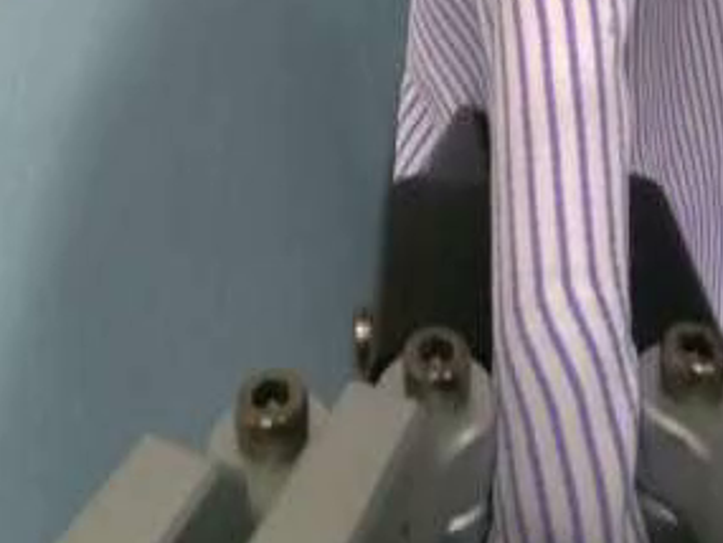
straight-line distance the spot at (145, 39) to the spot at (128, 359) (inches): 6.4
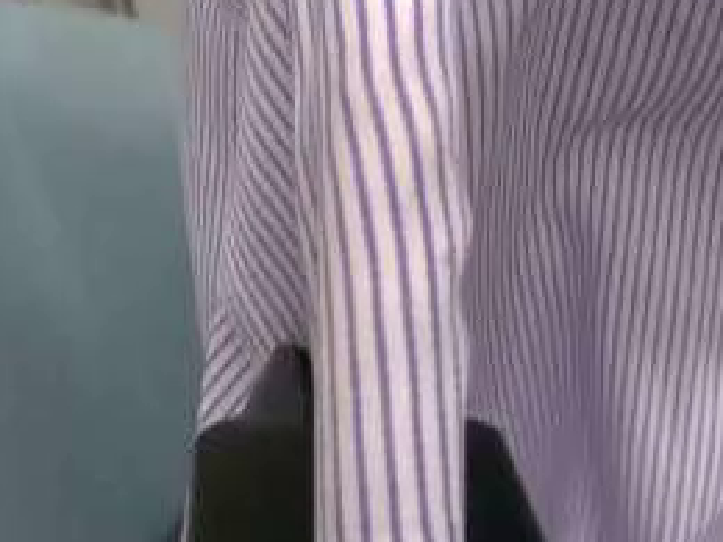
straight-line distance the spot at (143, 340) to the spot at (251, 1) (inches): 22.5
